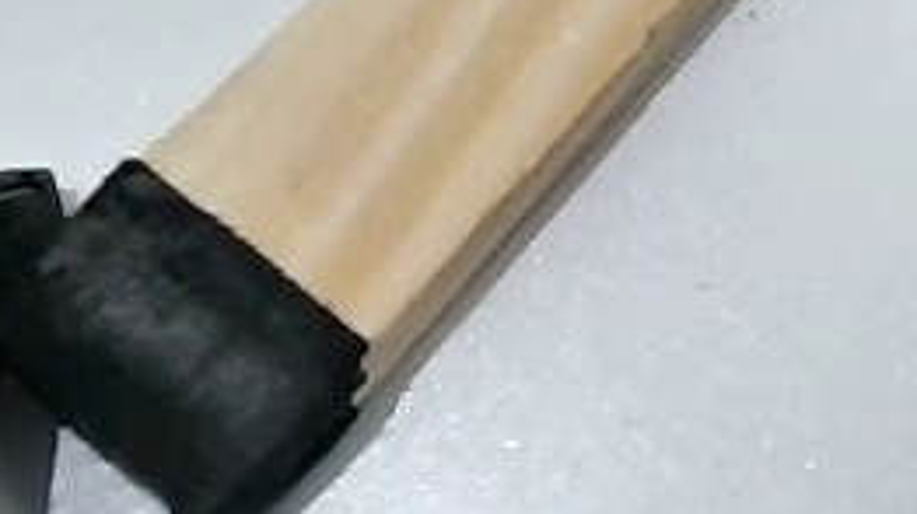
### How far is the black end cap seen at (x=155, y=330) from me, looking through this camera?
The distance between the camera and the black end cap seen at (x=155, y=330) comes out to 8.5 centimeters.

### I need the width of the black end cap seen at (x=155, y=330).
A grasp on the black end cap seen at (x=155, y=330) requires a jaw opening of about 2.6 centimeters.

